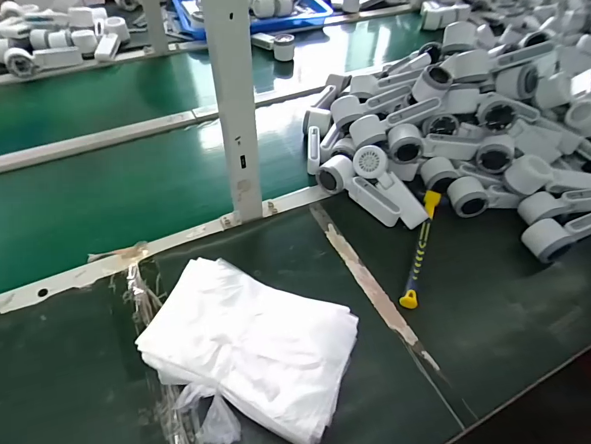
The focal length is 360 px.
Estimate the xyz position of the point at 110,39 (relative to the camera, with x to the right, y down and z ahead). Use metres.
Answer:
(-0.503, -0.495, 0.980)

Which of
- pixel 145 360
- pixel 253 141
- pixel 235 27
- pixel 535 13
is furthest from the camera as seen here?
pixel 535 13

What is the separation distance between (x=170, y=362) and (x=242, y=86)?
1.097 ft

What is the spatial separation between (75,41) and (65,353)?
84.6cm

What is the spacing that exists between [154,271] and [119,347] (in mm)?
114

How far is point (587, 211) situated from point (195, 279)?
0.62 metres

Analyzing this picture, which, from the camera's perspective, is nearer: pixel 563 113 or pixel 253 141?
pixel 253 141

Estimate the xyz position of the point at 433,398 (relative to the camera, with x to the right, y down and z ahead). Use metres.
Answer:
(0.176, 0.226, 0.463)

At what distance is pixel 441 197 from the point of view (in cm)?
64.6

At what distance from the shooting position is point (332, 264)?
576 mm

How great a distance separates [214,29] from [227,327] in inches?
13.31

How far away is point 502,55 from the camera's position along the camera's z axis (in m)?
0.65

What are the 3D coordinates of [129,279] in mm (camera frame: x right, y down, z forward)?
(-249, 87, 543)

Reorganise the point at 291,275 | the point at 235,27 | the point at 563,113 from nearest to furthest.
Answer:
the point at 235,27 < the point at 291,275 < the point at 563,113

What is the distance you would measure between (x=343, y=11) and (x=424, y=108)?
75.8 centimetres

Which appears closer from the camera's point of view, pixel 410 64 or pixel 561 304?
pixel 561 304

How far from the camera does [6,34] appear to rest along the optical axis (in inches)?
36.05

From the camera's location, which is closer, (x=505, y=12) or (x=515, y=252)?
(x=515, y=252)

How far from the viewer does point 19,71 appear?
883 millimetres

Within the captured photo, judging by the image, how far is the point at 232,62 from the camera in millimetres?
406

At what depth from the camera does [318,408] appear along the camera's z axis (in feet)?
1.31

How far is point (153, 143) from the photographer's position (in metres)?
0.74

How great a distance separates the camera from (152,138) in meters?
0.76
